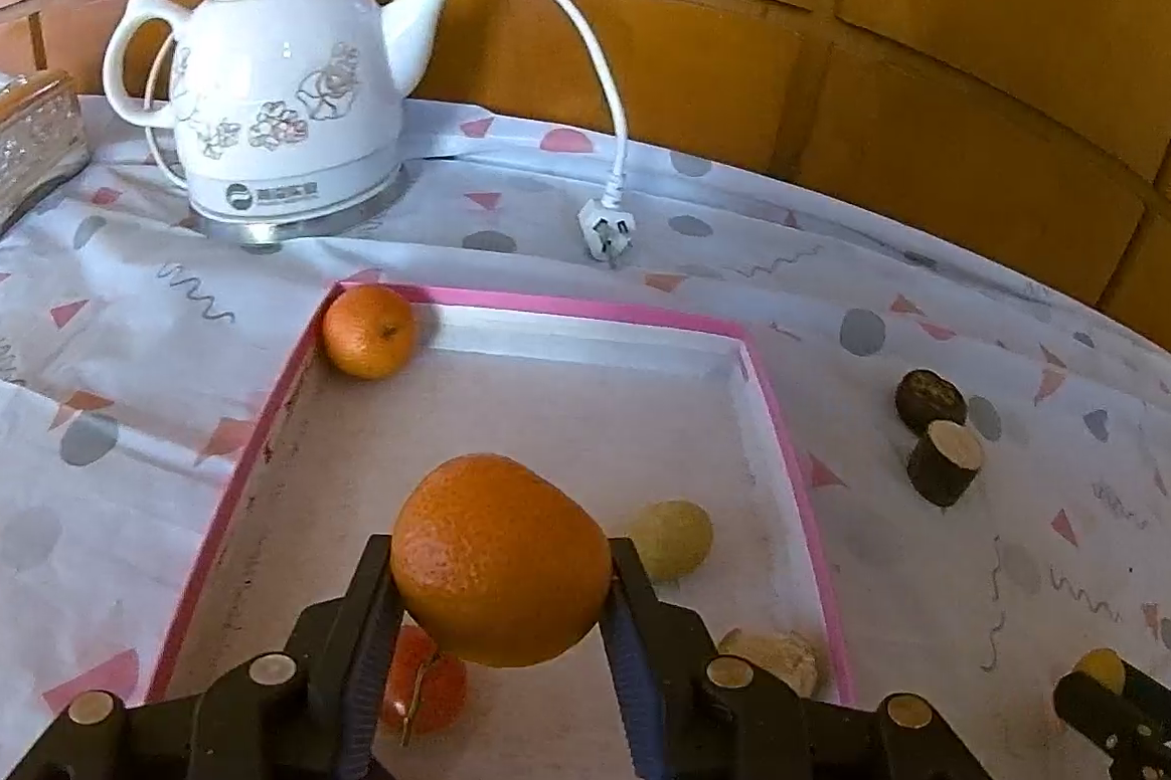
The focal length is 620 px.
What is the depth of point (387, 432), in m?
0.239
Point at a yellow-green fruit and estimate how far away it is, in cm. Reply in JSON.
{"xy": [671, 539], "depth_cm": 18.9}
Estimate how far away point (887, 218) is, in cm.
41.9
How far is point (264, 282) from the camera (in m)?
0.303
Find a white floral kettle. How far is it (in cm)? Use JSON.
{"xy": [282, 91], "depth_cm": 29.3}
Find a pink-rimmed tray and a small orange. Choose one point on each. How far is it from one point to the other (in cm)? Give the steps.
Pink-rimmed tray: at (782, 453), depth ≈ 21.0 cm
Small orange: at (369, 330), depth ≈ 23.9 cm
Difference in the image plane ≈ 16.2 cm
Depth difference = 23.9 - 21.0 = 2.9 cm
Straight-line distance = √(difference in the image plane² + depth difference²) = √(16.2² + 2.9²) = 16.5 cm
